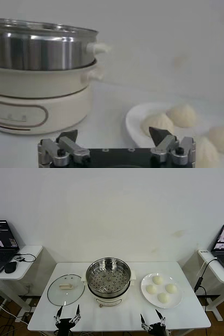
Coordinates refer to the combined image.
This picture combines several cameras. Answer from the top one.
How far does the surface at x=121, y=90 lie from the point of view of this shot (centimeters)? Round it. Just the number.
76

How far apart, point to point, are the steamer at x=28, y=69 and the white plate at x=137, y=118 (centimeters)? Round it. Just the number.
32

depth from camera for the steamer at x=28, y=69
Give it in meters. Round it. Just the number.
0.32

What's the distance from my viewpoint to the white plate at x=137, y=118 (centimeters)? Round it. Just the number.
51

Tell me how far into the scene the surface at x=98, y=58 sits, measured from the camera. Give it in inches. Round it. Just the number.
29

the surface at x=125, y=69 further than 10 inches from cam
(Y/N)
Y

